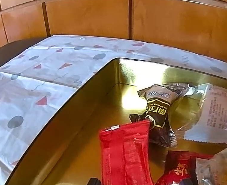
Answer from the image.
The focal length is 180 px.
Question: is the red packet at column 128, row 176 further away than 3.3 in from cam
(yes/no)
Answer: yes

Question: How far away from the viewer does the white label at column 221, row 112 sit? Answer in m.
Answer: 0.177 m

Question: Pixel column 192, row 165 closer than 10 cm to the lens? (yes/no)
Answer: no

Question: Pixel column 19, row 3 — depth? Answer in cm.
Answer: 71.2 cm

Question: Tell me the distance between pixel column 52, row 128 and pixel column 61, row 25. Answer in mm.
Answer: 587 mm

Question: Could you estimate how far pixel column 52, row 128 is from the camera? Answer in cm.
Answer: 19.4 cm

